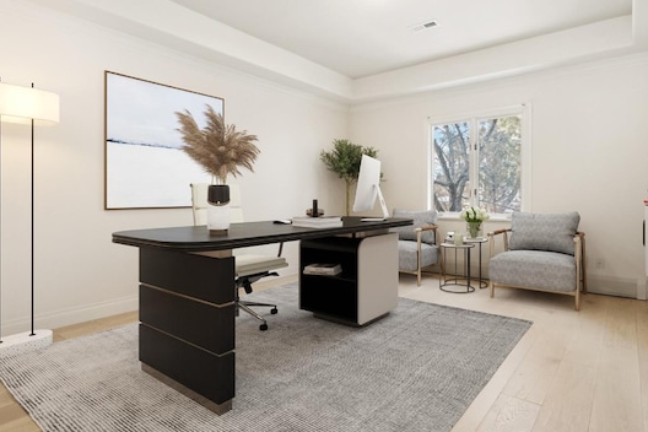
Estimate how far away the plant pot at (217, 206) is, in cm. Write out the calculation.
Edges: (218, 184), (218, 233)
Physical span ≈ 26.5 cm
Apparent span = 233 - 184 = 49 px
Focal length ≈ 390 px
Distance from the camera = focal length · physical span / apparent span = 390 · 26.5 / 49 = 210.9 cm
